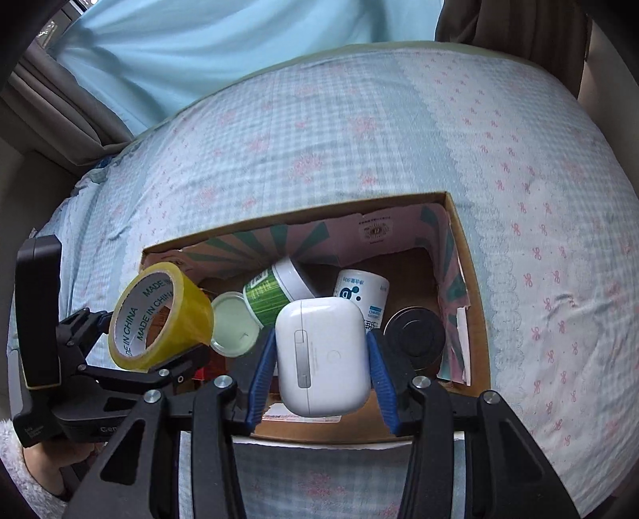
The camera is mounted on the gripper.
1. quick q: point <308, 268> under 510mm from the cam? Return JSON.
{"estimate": true}
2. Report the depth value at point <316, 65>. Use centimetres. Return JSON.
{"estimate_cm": 38.9}
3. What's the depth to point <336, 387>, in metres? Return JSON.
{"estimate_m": 0.094}
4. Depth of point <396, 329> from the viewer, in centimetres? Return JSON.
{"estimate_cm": 18.9}
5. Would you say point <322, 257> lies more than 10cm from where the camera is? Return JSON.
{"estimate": true}
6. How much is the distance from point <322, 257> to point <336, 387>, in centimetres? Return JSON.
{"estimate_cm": 16.2}
